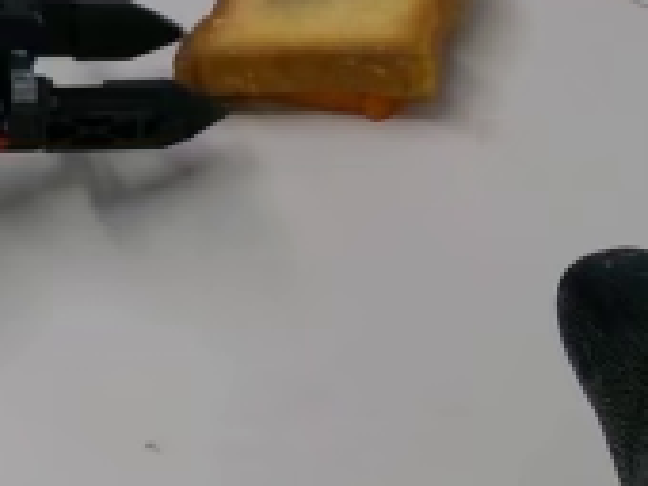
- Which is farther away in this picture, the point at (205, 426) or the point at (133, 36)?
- The point at (133, 36).
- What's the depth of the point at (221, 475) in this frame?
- 242 mm.
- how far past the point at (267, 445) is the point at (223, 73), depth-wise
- 137 mm.
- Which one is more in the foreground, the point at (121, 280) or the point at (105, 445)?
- The point at (105, 445).
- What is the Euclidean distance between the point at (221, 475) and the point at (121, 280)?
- 98 mm.
